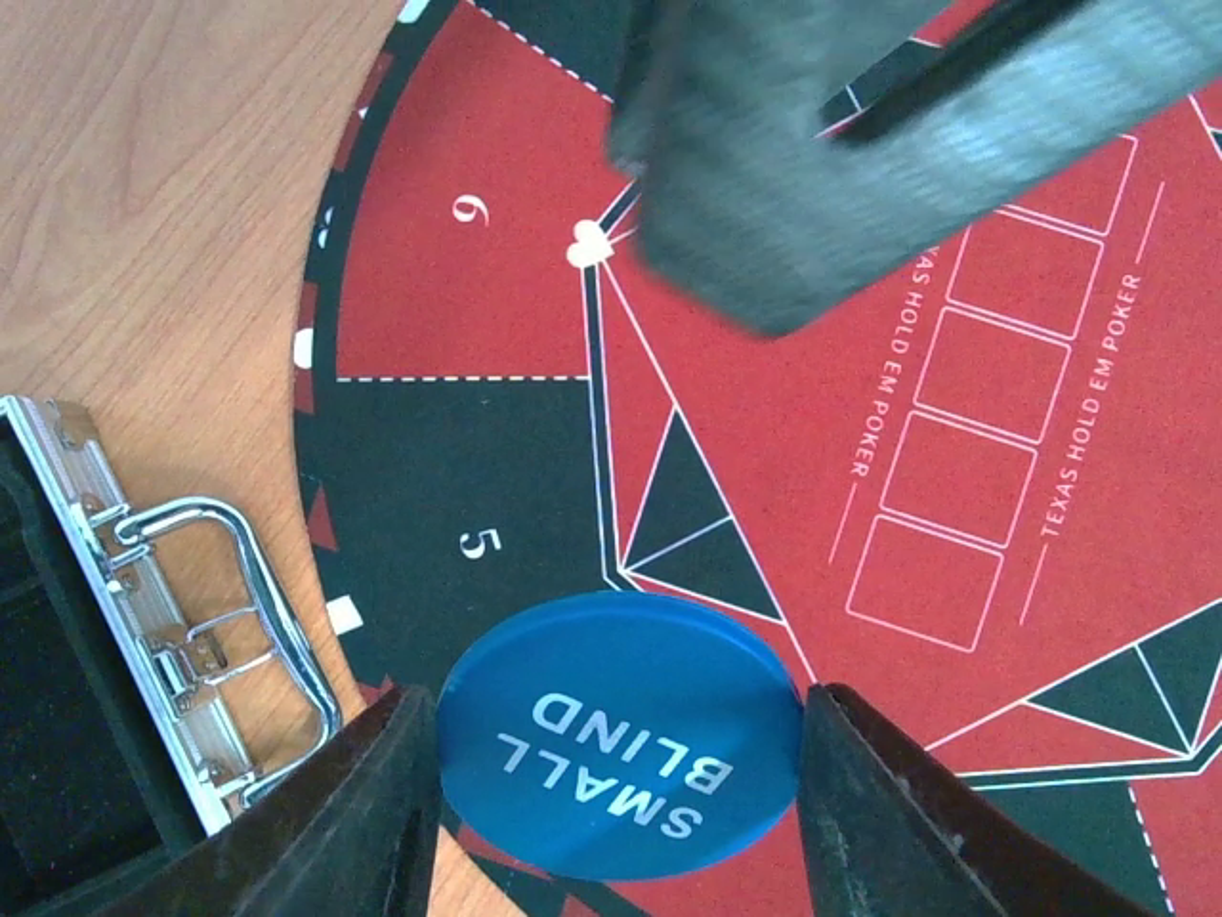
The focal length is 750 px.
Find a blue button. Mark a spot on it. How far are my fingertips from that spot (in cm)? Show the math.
Where the fingertips would meet: at (615, 734), depth ≈ 9.5 cm
Blue button: at (621, 726), depth ≈ 9.3 cm
Forward = object depth - fingertip depth = 9.3 - 9.5 = -0.2 cm
Right of the fingertips ≈ 0.1 cm
Down from the fingertips ≈ -0.2 cm
Distance = √(forward² + right² + down²) = √((-0.2)² + 0.1² + (-0.2)²) = 0.3 cm
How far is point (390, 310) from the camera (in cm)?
26.1
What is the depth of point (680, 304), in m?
0.257
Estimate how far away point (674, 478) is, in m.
0.257
